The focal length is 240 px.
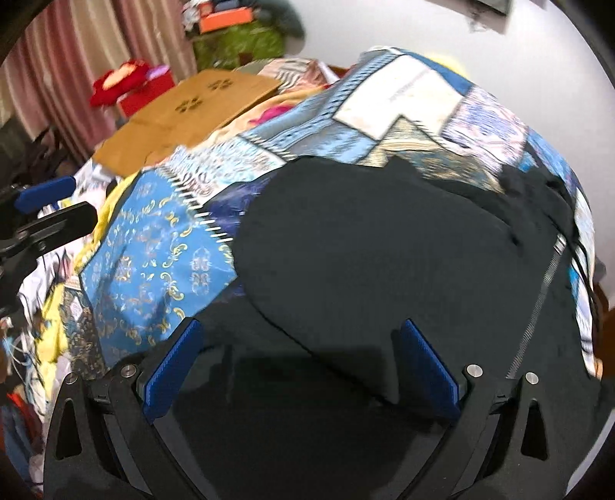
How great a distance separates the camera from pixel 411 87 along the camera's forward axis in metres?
0.328

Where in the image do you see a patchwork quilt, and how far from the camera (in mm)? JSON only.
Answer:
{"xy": [162, 254], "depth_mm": 188}

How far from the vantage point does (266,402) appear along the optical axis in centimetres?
11.5

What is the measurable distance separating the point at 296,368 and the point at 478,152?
40.6 centimetres

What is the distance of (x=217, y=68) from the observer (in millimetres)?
1043

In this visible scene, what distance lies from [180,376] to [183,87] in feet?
2.530

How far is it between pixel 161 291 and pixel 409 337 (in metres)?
0.189

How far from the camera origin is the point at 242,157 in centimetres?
23.7

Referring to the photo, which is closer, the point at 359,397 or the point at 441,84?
the point at 359,397

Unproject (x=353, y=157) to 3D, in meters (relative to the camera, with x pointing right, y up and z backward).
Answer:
(0.070, 0.130, -0.293)

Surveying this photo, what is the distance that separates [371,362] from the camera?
0.122m

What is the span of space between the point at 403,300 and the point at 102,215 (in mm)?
350

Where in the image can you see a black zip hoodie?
(384,269)

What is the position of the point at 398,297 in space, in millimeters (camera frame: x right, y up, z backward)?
(64, -28, -144)

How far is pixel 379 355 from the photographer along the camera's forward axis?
123mm

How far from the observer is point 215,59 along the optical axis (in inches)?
38.60

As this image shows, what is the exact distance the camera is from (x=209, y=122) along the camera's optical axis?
1.445ft

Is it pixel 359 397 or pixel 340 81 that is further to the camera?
pixel 340 81

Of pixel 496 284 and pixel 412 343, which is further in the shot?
pixel 496 284
